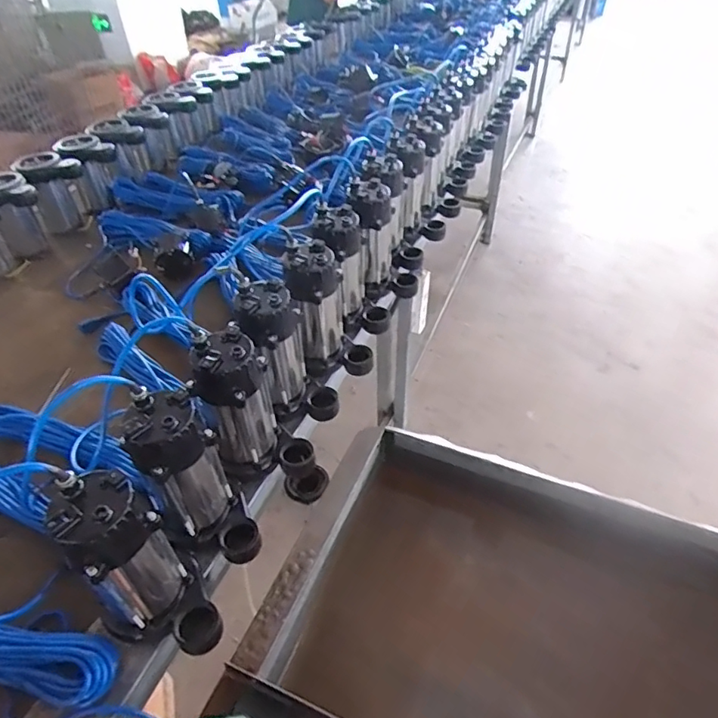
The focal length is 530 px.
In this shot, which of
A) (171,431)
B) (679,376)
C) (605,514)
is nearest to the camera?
(171,431)

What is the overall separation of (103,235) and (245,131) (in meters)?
0.712

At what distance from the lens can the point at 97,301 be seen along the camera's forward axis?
1.269 metres

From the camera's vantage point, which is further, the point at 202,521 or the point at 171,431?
the point at 202,521

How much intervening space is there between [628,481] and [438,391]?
0.720 meters

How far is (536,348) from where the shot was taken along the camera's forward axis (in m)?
2.221

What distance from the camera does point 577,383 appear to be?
84.44 inches

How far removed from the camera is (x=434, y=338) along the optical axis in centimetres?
212.5

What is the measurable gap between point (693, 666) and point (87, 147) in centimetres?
177.5

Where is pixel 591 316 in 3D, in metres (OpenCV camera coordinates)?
(1.092, -0.201, 2.497)

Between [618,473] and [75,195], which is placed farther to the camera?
[618,473]

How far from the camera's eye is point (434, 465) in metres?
0.916

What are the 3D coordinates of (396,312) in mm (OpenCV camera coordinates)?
(107, -133, 1525)

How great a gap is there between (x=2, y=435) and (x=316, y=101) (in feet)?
5.607

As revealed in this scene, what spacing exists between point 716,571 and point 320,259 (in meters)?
0.797

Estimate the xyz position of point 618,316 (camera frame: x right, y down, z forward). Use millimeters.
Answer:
(1228, -202, 2513)

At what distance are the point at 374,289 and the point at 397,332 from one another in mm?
411

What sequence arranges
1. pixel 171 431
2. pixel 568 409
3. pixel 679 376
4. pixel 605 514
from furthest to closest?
pixel 679 376
pixel 568 409
pixel 605 514
pixel 171 431

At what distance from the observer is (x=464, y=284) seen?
258.0 cm

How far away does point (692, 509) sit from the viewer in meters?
1.799

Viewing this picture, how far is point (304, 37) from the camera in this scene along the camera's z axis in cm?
250.6

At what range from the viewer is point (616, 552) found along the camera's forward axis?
0.868 metres

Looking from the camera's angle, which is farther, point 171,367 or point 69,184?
point 69,184
